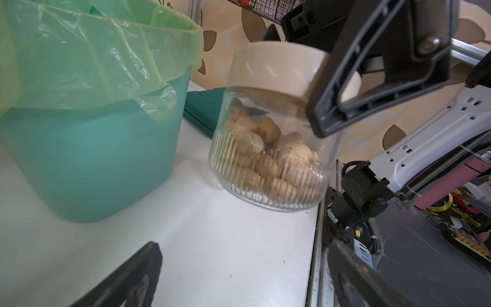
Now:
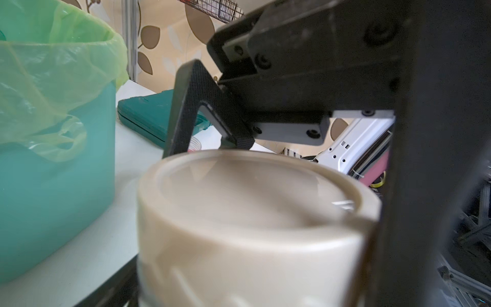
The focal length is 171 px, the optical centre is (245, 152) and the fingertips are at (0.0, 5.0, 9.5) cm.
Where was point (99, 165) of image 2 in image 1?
[168, 140]
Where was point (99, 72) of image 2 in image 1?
[185, 55]
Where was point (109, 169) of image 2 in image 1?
[173, 145]
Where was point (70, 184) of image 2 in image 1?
[148, 149]
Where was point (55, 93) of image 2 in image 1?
[160, 66]
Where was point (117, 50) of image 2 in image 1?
[199, 38]
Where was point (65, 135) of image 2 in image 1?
[164, 99]
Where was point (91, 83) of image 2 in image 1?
[179, 63]
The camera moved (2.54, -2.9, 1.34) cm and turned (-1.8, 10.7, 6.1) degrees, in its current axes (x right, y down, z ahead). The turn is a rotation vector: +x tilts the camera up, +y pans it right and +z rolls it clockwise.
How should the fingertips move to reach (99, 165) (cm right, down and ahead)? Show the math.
In image 1: (168, 140)
Lens distortion: small
Without the rotation = (168, 140) rotated by (1.8, -10.7, -6.1) degrees = (124, 144)
Parallax in x = 124 − 99 = 25 px
Pixels from centre = 124 − 245 = -121 px
Depth = (focal length × move right − pixels from centre × move ahead) / parallax = (171 × 2.54 − (-121) × 1.34) / 25 = (434.34 − (-162.14)) / 25 = 596.48 / 25 = 23.9 cm
Right of the camera ≈ -20.3 cm
Down from the camera ≈ 1.6 cm
From the fingertips = (right, down, depth) − fingertips = (-20.3, 1.6, 23.9) − (0.0, 5.0, 9.5) = (-20.3, -3.4, 14.4) cm
Between the fingers? no
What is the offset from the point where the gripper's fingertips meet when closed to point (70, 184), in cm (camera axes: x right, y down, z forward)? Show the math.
In image 1: (148, 149)
Lens distortion: small
Without the rotation = (148, 149) rotated by (1.8, -10.7, -6.1) degrees = (100, 156)
Parallax in x = 100 − 70 = 30 px
Pixels from centre = 100 − 245 = -145 px
Depth = (focal length × move right − pixels from centre × move ahead) / parallax = (171 × 2.54 − (-145) × 1.34) / 30 = (434.34 − (-194.3)) / 30 = 628.64 / 30 = 21.0 cm
Right of the camera ≈ -21.5 cm
Down from the camera ≈ 3.6 cm
From the fingertips = (right, down, depth) − fingertips = (-21.5, 3.6, 21.0) − (0.0, 5.0, 9.5) = (-21.5, -1.4, 11.5) cm
Between the fingers? no
